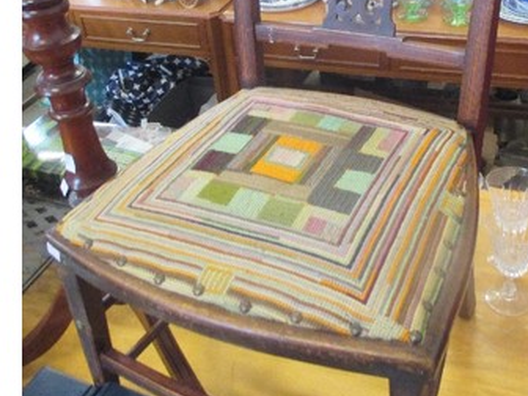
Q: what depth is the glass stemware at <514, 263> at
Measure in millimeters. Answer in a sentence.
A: Along the camera's viewing axis, the glass stemware at <514, 263> is 1228 millimetres out.
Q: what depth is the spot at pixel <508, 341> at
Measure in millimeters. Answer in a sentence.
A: Along the camera's viewing axis, the spot at pixel <508, 341> is 1173 millimetres out.
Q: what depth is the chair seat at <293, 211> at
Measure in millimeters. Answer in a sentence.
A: Along the camera's viewing axis, the chair seat at <293, 211> is 949 millimetres out.
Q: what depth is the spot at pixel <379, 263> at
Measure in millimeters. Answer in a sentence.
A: Along the camera's viewing axis, the spot at pixel <379, 263> is 905 millimetres out.
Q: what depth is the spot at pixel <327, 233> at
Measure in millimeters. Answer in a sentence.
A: Along the camera's viewing axis, the spot at pixel <327, 233> is 926 millimetres out.
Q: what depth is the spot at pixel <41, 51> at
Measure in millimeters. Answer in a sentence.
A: Along the camera's viewing axis, the spot at pixel <41, 51> is 1053 millimetres out.
